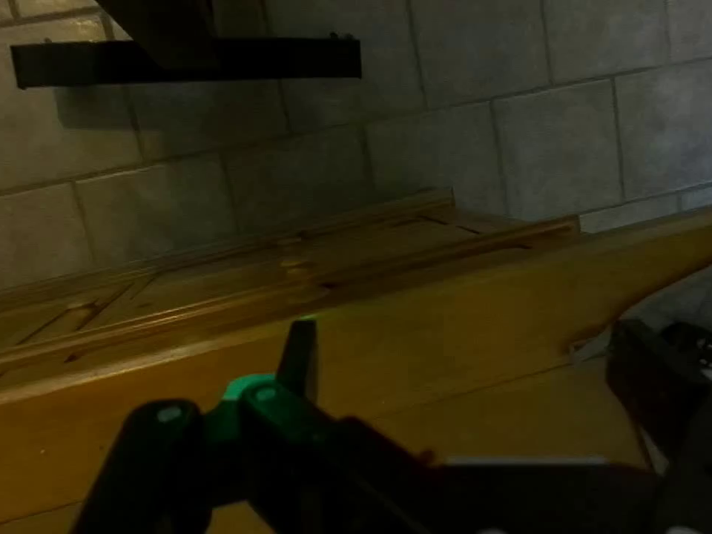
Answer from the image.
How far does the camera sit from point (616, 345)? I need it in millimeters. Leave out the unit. 155
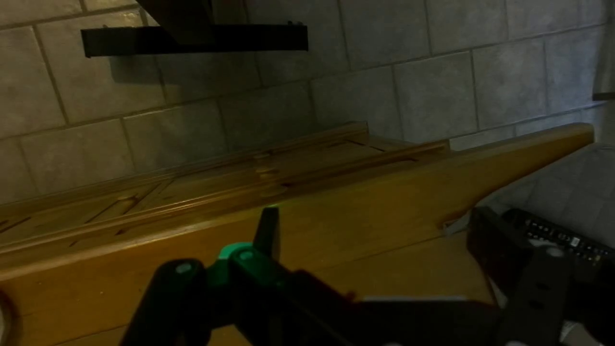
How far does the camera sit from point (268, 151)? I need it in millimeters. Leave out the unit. 1177
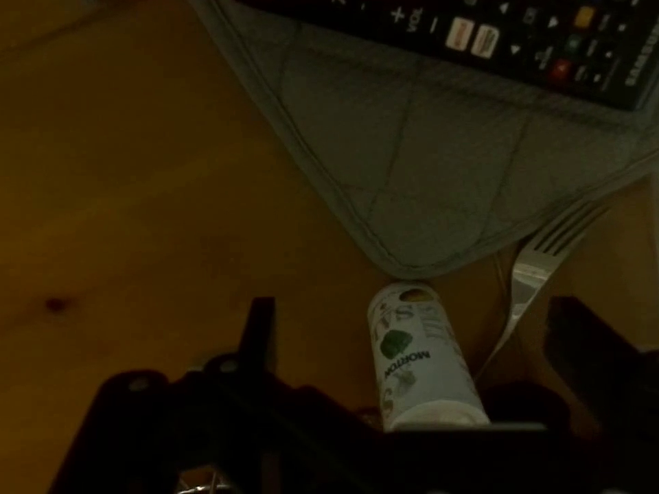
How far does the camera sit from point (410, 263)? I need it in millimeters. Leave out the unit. 262
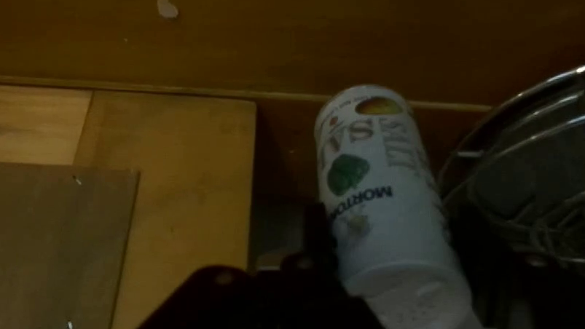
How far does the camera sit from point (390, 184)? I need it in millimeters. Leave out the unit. 156
